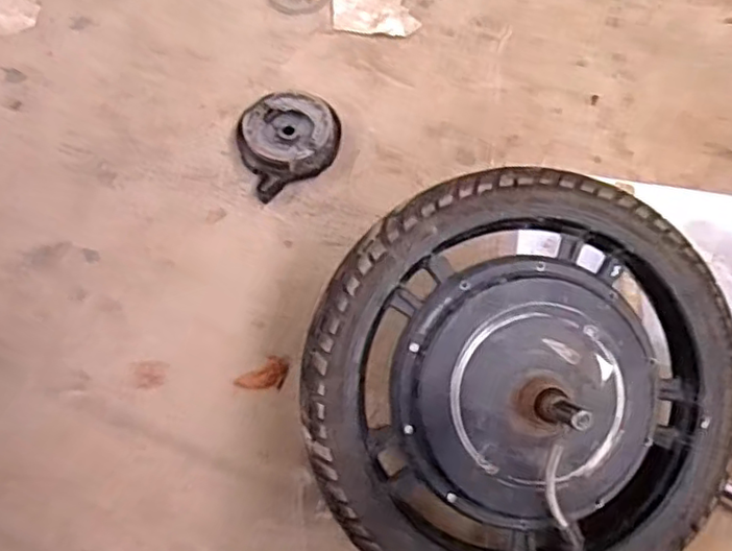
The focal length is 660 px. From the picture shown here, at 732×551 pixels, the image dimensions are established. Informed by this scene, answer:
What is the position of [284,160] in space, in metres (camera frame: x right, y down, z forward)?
(-0.098, -0.138, 0.794)

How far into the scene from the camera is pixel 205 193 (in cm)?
80.7

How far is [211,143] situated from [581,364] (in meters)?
0.533

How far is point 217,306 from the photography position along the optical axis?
730mm

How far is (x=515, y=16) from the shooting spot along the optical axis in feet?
3.169

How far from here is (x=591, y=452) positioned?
1.843 ft

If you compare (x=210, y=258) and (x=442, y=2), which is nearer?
(x=210, y=258)

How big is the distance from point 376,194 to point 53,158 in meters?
0.402

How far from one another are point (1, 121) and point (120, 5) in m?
0.250

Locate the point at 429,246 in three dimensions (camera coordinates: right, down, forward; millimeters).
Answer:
(53, -24, 561)

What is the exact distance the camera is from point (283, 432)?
682 mm

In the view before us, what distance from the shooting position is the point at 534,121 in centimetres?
87.7

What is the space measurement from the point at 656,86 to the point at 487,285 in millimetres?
531

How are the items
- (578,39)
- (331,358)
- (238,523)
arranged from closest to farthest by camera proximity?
(331,358) < (238,523) < (578,39)

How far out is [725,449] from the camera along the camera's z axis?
1.906 feet

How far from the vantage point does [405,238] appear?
55.5 centimetres

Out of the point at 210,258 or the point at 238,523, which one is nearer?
the point at 238,523

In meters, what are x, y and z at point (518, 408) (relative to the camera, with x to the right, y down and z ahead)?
(0.124, 0.108, 0.544)

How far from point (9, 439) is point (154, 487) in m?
0.161

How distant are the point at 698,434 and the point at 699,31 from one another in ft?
2.099

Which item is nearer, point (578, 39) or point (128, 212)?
point (128, 212)

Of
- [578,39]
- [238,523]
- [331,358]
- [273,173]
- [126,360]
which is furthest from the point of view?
[578,39]

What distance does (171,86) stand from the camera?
88.2 cm
